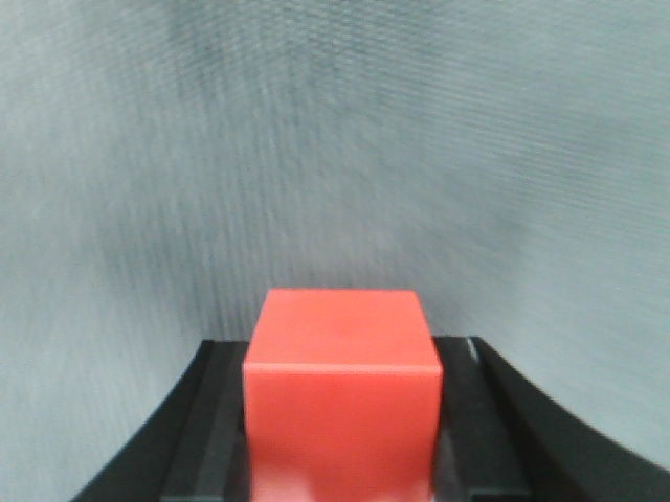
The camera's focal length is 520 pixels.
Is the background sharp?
No, it's blurry.
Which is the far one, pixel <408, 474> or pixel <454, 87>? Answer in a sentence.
Pixel <454, 87> is more distant.
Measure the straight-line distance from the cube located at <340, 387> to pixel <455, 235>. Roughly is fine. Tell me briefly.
6 cm
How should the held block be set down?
Lower it gently, then open the jaws.
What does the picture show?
A red block sits between the black jaws of a gripper, in front of a blurry grey-blue surface.
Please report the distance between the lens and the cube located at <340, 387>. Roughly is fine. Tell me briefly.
Depth: 9 cm.
